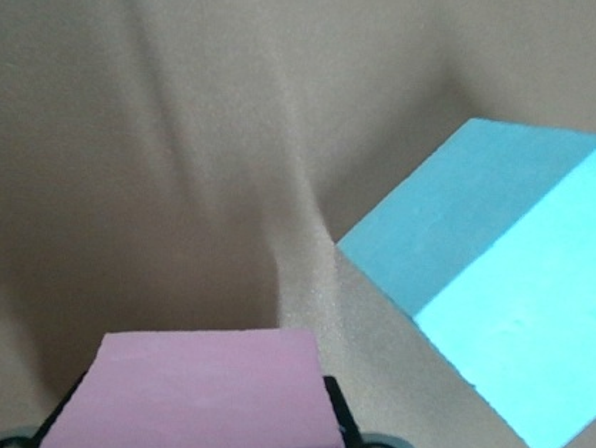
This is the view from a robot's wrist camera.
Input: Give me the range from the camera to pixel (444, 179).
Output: About 167 mm.
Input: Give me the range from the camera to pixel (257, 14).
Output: About 160 mm.
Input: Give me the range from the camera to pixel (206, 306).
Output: About 180 mm.
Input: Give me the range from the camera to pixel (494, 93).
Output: About 183 mm.
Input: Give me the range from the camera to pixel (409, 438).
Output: About 211 mm.
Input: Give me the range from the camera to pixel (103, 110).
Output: About 157 mm.
